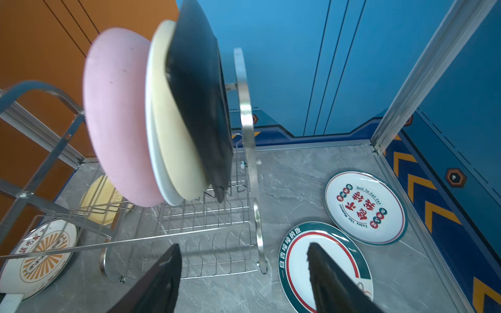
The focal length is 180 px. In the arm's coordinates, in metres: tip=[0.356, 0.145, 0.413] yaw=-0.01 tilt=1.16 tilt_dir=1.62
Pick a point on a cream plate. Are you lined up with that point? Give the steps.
Cream plate: pixel (176, 151)
Going straight down, the gripper lands at: (265, 294)
Gap right in the image ≈ -0.058 m
Gap up in the image ≈ 0.075 m
Image right, in the arm's axes = (cos(yaw), sin(yaw)) = (cos(-0.01), sin(-0.01)) = (1.000, -0.010)
Image up, in the arm's axes = (-sin(yaw), cos(yaw)) = (0.010, 1.000)
Move = gap right · image right + gap up · image up = -0.058 · (1.000, -0.010) + 0.075 · (0.010, 1.000) = (-0.057, 0.076) m
Goal = tip + move = (0.356, 0.145) + (-0.057, 0.076) = (0.299, 0.221) m
Length of the move = √((-0.057)² + 0.076²) = 0.095 m
Lined up (within 0.02 m)? 0.095 ≥ 0.02, so no
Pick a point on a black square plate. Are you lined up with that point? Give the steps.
Black square plate: pixel (200, 108)
Going straight down, the gripper lands at: (265, 294)
Gap right in the image ≈ -0.029 m
Gap up in the image ≈ 0.087 m
Image right, in the arm's axes = (cos(yaw), sin(yaw)) = (cos(-0.01), sin(-0.01)) = (1.000, -0.010)
Image up, in the arm's axes = (-sin(yaw), cos(yaw)) = (0.010, 1.000)
Move = gap right · image right + gap up · image up = -0.029 · (1.000, -0.010) + 0.087 · (0.010, 1.000) = (-0.028, 0.087) m
Goal = tip + move = (0.356, 0.145) + (-0.028, 0.087) = (0.328, 0.232) m
Length of the move = √((-0.028)² + 0.087²) = 0.091 m
Lined up (within 0.02 m)? 0.091 ≥ 0.02, so no
